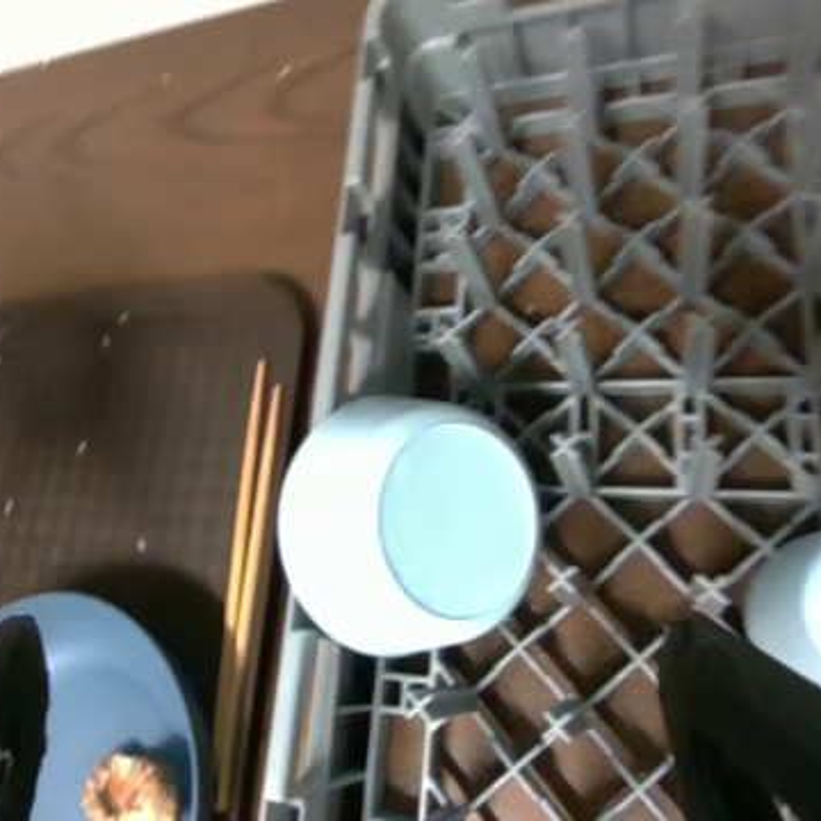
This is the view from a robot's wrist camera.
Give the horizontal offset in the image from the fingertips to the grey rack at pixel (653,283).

Estimate: 154 millimetres right.

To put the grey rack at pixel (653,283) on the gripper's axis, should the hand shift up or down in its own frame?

Shift down.

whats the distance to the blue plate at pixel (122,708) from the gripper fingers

Distance is 389 millimetres.

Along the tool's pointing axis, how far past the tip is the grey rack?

316 millimetres more.

